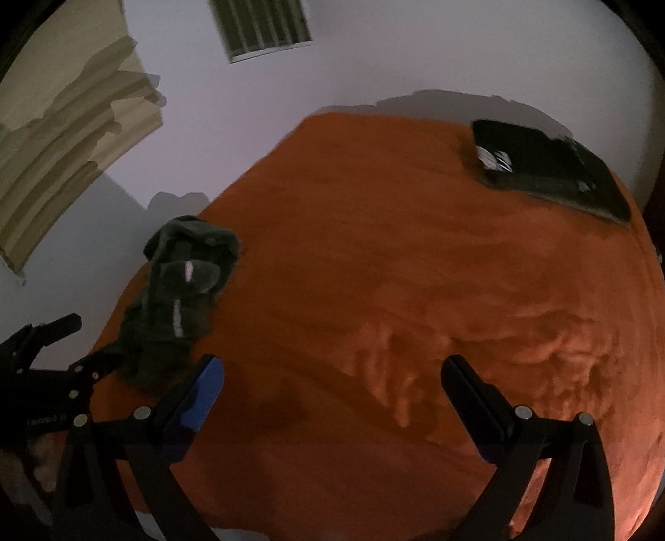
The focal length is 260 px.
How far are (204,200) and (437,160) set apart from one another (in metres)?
0.755

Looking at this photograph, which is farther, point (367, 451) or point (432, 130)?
point (432, 130)

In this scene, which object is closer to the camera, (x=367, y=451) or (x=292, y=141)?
(x=367, y=451)

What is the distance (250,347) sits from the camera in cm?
42.2

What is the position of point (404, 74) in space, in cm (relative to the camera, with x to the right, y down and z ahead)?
(32.6, -89.2, 89.8)

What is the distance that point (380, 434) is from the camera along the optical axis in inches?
11.68

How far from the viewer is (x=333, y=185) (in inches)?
26.98

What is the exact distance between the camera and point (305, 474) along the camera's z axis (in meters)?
0.274

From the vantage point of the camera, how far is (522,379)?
0.939ft

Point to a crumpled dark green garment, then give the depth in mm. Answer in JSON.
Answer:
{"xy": [181, 291], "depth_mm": 435}

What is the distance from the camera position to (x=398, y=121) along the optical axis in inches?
34.73

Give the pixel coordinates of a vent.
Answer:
(265,29)

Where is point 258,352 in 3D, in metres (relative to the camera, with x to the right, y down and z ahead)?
(-0.126, 0.138, 0.414)

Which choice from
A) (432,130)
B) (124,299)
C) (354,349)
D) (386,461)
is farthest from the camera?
(432,130)

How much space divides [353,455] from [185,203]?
0.818m

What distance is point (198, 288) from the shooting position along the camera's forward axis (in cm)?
45.0

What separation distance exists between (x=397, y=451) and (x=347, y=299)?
261mm

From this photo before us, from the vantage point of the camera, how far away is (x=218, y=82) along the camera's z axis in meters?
0.655

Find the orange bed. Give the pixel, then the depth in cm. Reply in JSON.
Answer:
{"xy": [375, 270], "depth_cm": 47.1}

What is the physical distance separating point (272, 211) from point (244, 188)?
22.9 centimetres
